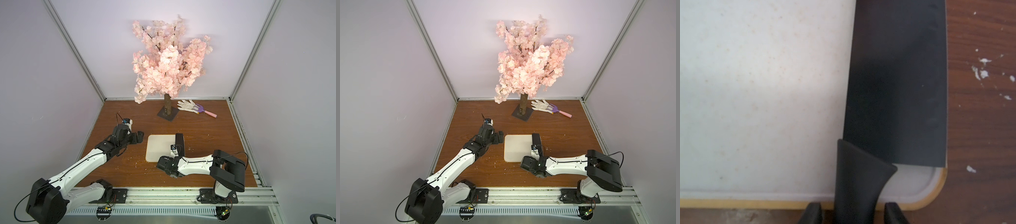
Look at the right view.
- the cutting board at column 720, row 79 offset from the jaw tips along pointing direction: 1.5in
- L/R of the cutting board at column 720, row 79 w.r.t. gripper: left
